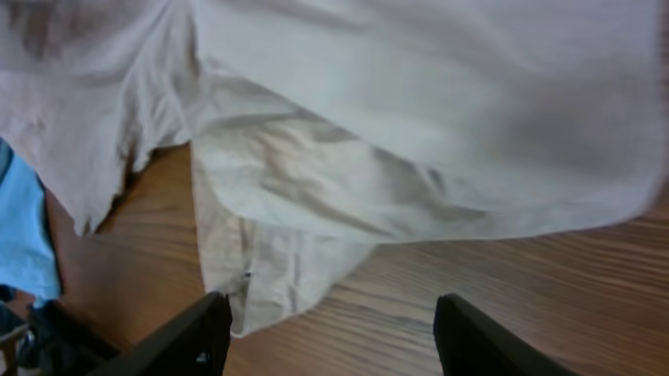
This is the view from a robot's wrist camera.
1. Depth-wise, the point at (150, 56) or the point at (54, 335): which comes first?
The point at (150, 56)
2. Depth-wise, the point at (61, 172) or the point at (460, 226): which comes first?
The point at (460, 226)
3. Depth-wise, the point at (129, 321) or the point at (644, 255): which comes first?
The point at (644, 255)
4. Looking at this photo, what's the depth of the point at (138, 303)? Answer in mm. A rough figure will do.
Around 372 millimeters
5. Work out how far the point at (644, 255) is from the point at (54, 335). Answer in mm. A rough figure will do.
Around 569 millimeters
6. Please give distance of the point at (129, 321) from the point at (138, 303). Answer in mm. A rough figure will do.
Around 33 millimeters
